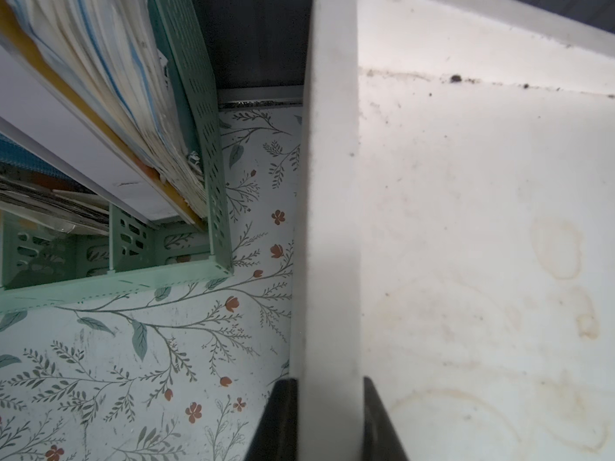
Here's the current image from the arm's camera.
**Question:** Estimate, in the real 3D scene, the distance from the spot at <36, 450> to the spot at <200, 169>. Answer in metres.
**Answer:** Around 0.299 metres

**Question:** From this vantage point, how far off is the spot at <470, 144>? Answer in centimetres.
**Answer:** Around 12.2 centimetres

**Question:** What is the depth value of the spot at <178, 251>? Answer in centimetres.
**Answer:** Around 34.3 centimetres

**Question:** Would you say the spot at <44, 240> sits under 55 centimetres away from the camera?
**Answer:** Yes

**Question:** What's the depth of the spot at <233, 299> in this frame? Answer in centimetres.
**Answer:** Around 33.6 centimetres

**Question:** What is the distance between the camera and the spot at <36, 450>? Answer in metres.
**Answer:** Around 0.296 metres

